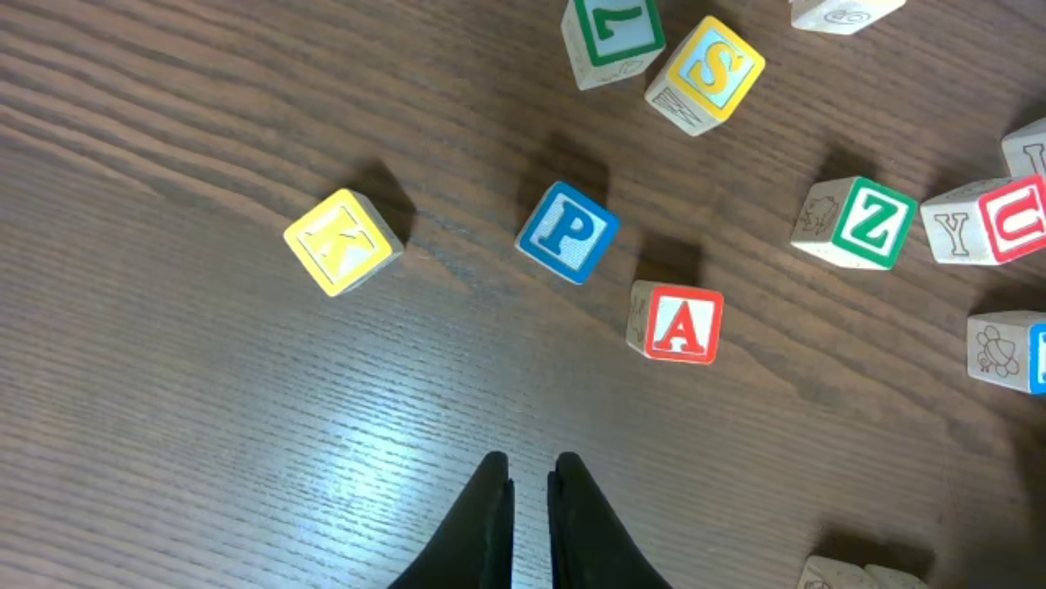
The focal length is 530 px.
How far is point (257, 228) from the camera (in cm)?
22.3
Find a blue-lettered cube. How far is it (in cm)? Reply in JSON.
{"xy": [572, 228], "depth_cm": 20.3}
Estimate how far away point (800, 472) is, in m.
0.252
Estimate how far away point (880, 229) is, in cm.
21.3
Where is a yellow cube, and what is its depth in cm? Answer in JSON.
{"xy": [344, 242], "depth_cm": 19.7}
